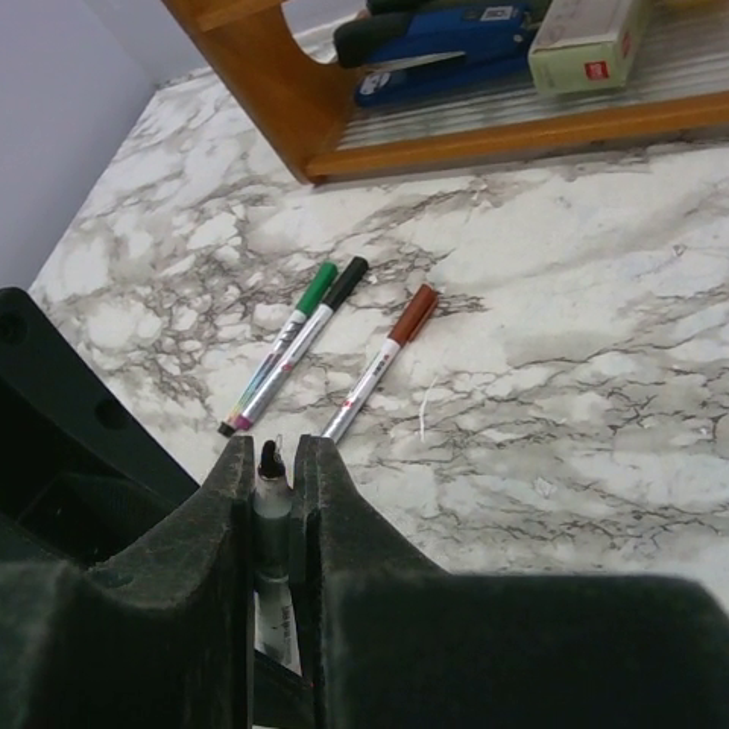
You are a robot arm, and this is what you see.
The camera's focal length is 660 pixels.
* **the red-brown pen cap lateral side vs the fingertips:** Right
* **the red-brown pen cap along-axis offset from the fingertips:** 20 cm
